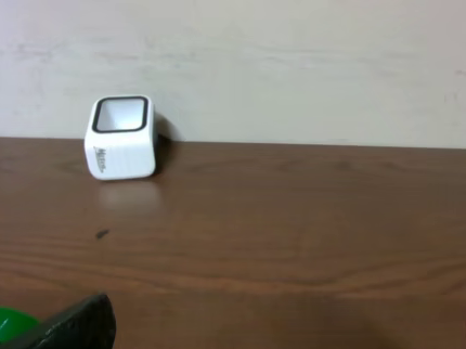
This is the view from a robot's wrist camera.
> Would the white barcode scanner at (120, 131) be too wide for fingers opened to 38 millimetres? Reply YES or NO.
YES
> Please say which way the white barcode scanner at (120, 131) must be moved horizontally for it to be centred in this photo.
right
